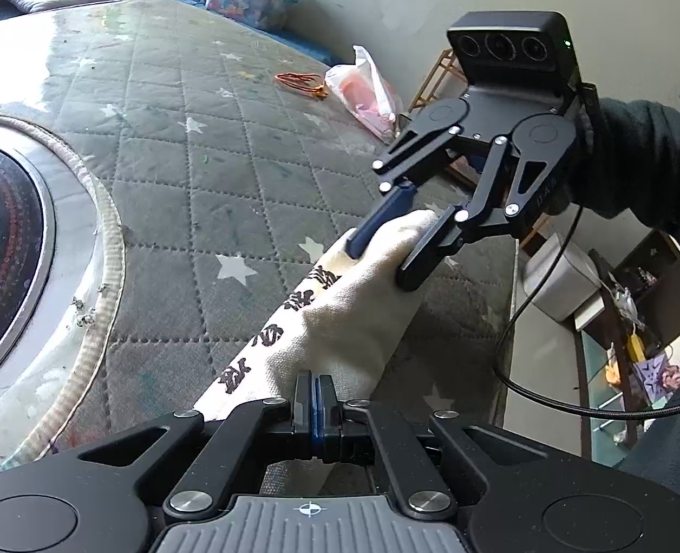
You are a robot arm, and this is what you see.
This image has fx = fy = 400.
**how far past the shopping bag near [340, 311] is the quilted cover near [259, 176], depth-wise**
4.1 inches

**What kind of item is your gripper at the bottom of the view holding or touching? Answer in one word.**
Cloth

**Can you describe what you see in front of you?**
A grey quilted cover with white stars is spread out in front of me, with a cream cloth with dark printed characters lying on it. Another black gripper, with a cable and a dark sleeve behind it, is pinching the far end of the cloth, while my own gripper is at the near end. A pinkish plastic bag and an orange cord lie further back, and part of a round dark surface shows on the left.

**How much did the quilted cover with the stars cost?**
I can't tell what the quilted cover cost from this photo.

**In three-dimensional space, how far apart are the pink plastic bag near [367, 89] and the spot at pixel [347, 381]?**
15.5 inches

